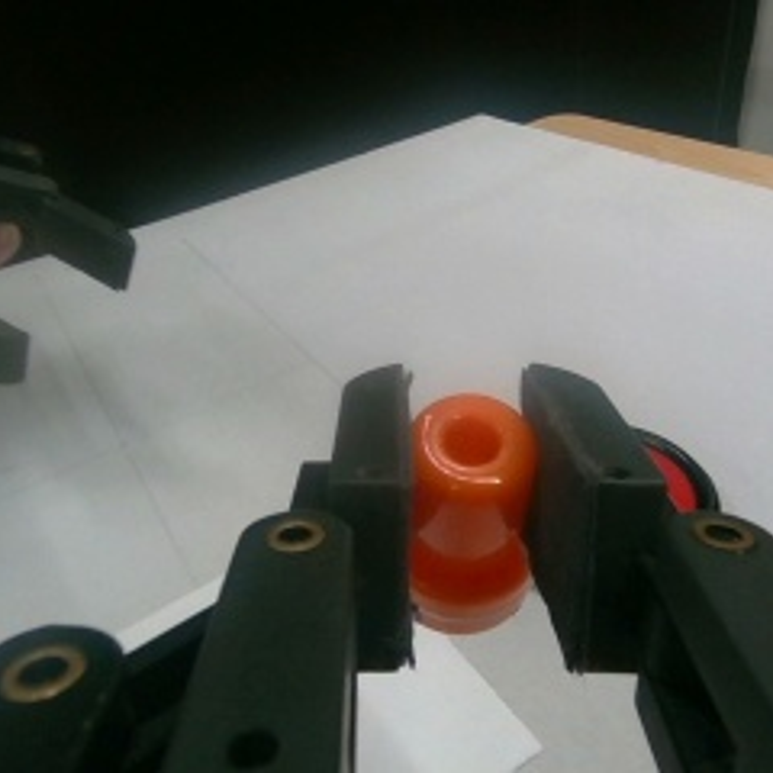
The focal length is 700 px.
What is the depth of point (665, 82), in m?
1.259
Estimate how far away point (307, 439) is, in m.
0.286
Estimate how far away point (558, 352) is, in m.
0.310
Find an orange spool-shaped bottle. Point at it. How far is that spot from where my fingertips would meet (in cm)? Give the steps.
Where the fingertips would meet: at (459, 439), depth ~ 11.2 cm
Orange spool-shaped bottle: at (475, 439), depth ~ 9.6 cm
Ahead = object depth - fingertip depth = 9.6 - 11.2 = -1.6 cm
Right of the fingertips ~ 0.1 cm
Down from the fingertips ~ -0.1 cm
Distance = sqrt(ahead**2 + right**2 + down**2) = sqrt((-1.6)**2 + 0.1**2 + (-0.1)**2) = 1.6 cm
